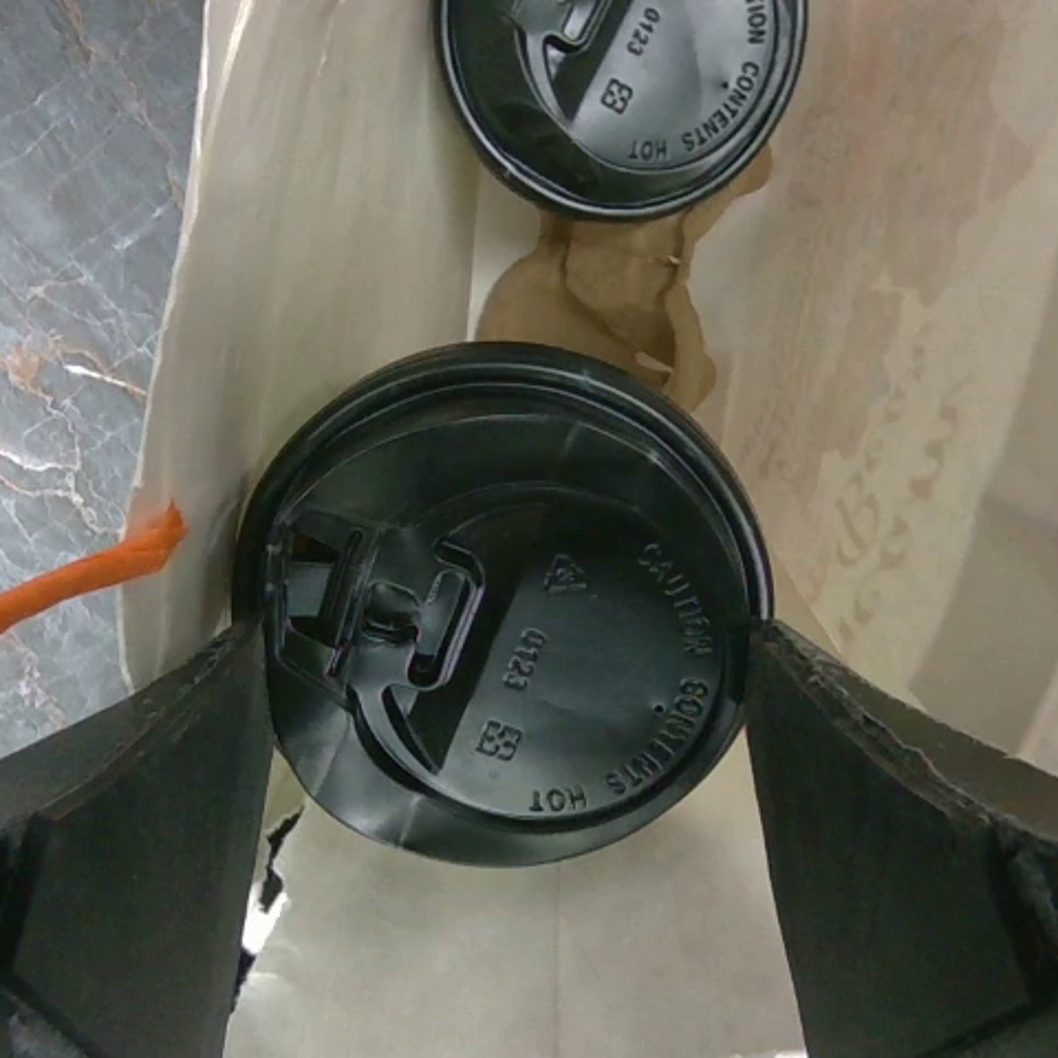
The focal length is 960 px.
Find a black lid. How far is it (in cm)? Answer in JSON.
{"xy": [503, 585], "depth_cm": 14.5}
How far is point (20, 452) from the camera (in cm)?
30.0
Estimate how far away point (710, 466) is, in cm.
14.6
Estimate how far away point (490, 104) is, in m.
0.218
